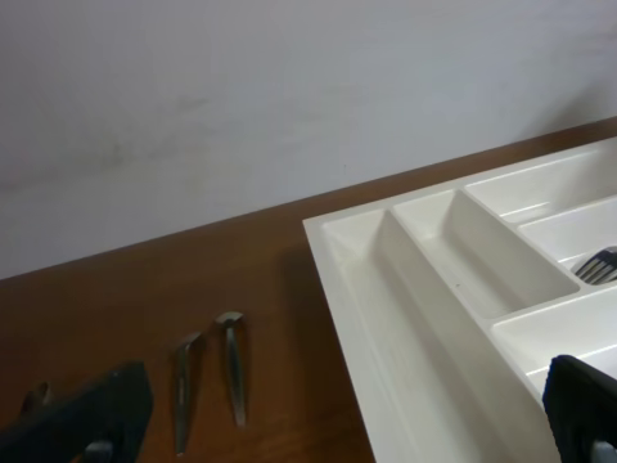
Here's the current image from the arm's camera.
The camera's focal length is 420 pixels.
(1) whether point x=606, y=121 is farther from the viewer than point x=54, y=414
A. Yes
B. No
Solution: A
(2) Give me the depth of point x=537, y=436.
A. 20.9 centimeters
B. 49.4 centimeters
C. 13.6 centimeters
D. 32.1 centimeters
Solution: A
(3) Compute the depth of point x=537, y=369 in camera coordinates.
A. 27.6 centimeters
B. 13.2 centimeters
Solution: A
